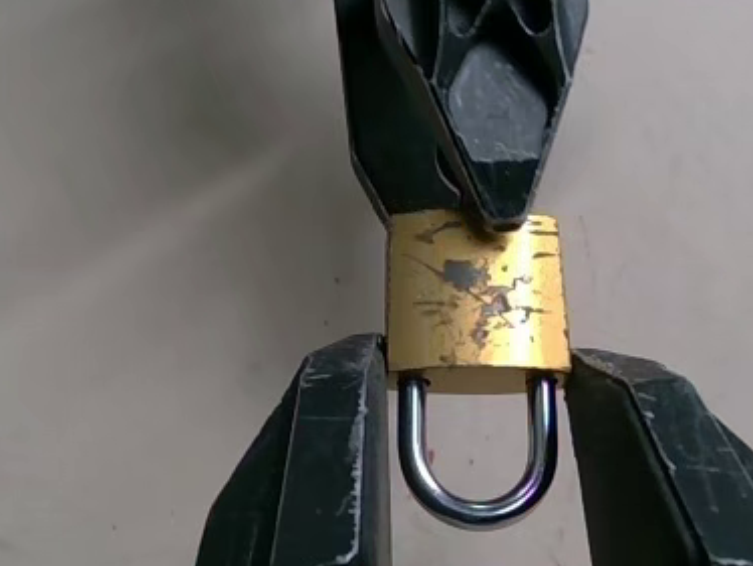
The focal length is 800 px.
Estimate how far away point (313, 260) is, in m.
0.174
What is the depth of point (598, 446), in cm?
9.4
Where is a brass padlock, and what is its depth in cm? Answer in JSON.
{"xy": [476, 317], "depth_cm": 10.2}
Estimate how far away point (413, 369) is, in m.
0.102
